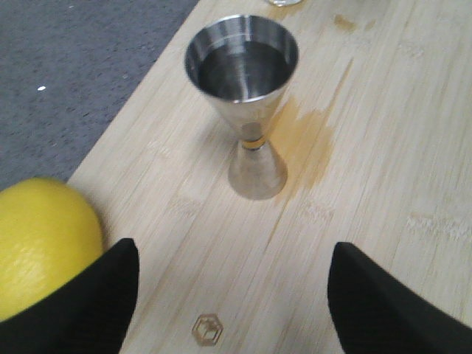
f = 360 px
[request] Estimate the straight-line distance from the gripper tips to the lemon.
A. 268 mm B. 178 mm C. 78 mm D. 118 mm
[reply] D
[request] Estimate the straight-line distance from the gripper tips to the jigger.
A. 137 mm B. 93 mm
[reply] B
